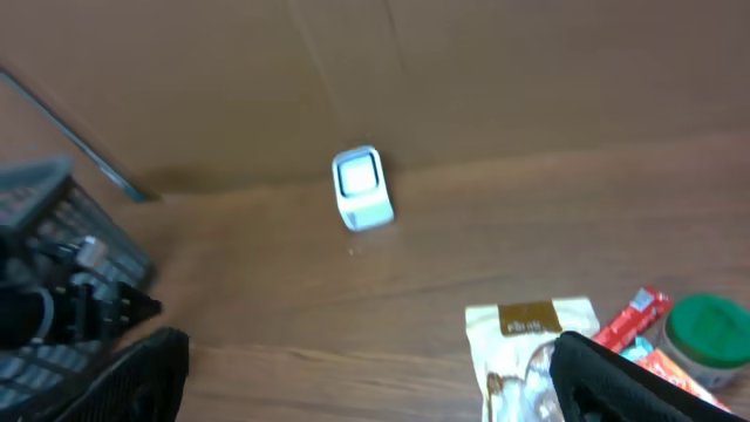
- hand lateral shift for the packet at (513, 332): Right by 171 millimetres.
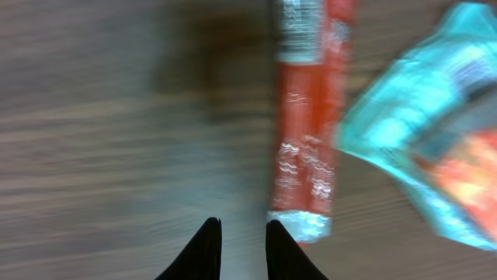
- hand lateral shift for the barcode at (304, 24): Right by 25 millimetres.
